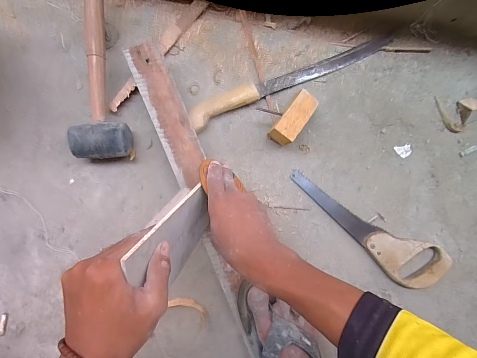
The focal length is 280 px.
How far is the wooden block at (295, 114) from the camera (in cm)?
48.2
